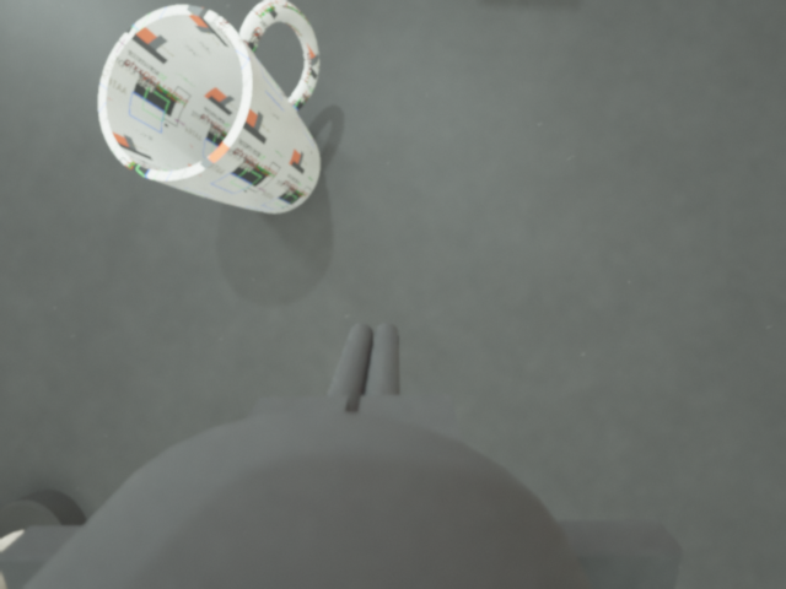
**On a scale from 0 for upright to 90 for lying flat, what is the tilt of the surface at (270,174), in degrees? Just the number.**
4

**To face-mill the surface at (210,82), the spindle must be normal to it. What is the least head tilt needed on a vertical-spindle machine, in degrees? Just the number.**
86

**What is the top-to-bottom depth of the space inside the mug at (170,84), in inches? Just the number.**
4.1

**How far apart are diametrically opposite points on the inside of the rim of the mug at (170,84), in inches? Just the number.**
3.3

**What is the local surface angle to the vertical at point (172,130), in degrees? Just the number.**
4

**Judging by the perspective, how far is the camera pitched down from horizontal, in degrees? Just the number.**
79

